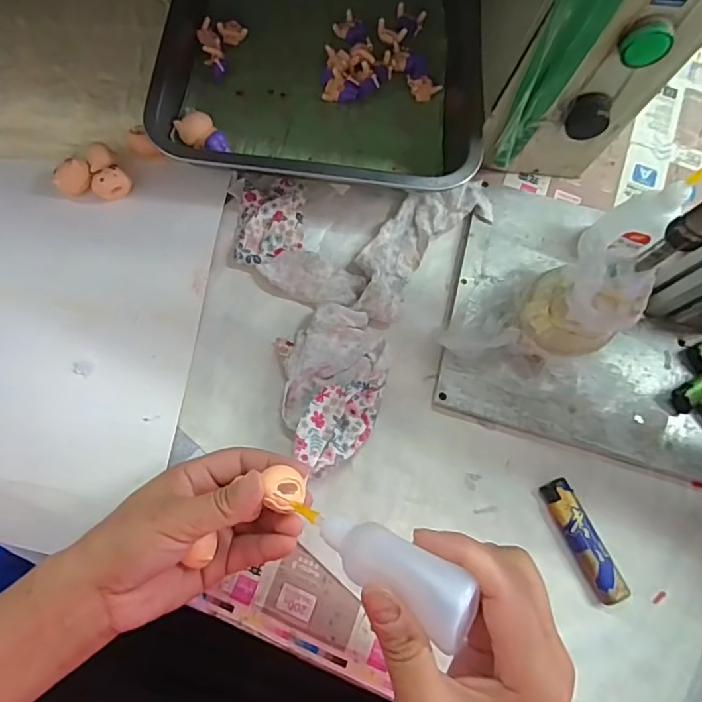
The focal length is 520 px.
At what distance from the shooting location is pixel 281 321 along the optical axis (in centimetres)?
39.6

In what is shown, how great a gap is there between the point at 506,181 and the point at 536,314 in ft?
0.509

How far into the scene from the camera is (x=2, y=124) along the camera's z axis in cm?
39.9

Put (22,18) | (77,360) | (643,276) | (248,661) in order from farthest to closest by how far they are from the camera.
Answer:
(248,661)
(22,18)
(77,360)
(643,276)

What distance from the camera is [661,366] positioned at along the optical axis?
42.7 cm

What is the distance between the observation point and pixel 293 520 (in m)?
0.311

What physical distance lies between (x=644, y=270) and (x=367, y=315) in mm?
177

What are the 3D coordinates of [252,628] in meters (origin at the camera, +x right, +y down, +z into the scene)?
(-0.067, 0.182, 0.347)

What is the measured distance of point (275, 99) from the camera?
44.4 centimetres

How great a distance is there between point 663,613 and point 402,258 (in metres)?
0.301

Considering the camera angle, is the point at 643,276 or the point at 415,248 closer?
the point at 643,276

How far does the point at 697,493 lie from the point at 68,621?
42.4cm

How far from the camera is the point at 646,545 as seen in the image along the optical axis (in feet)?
1.299

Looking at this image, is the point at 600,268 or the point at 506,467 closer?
the point at 600,268

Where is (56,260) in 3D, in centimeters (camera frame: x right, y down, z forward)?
(-23.4, -7.2, 38.3)

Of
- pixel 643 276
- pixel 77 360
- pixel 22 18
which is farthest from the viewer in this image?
pixel 22 18

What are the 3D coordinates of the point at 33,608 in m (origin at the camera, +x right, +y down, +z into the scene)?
(-0.173, 0.140, 0.272)

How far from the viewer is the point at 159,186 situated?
40.8 centimetres

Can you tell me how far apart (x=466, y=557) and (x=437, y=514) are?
139 mm

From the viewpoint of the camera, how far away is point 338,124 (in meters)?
0.446

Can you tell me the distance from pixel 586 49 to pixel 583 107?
4.8 cm

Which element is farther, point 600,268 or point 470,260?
point 470,260

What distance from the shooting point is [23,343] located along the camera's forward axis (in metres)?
0.360
